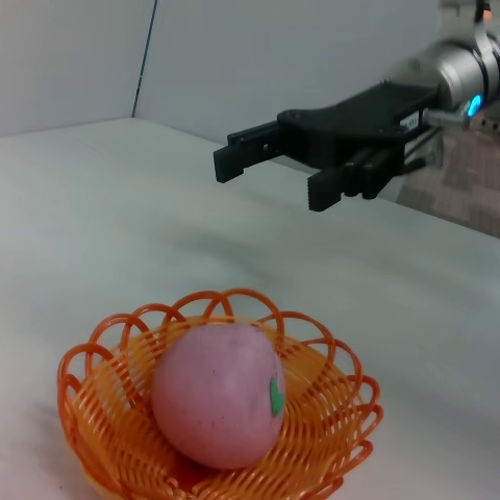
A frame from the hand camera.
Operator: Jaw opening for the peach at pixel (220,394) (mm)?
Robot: Approx. 56mm
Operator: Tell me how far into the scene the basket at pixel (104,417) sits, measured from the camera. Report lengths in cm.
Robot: Approx. 26.6cm
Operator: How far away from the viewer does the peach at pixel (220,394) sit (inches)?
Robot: Approx. 9.9in
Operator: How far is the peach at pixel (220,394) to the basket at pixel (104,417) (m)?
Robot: Approx. 0.052m
